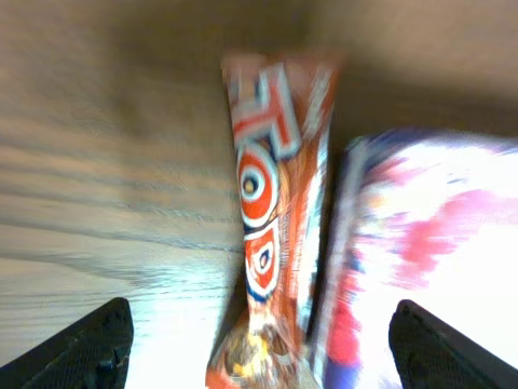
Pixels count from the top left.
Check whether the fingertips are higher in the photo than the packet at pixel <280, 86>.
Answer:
No.
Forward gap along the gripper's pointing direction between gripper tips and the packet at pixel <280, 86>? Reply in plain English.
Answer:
Moving straight along its axis, the tool tip reaches the level of the packet at pixel <280, 86> after 0.058 meters.
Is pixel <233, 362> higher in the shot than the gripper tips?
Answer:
No.
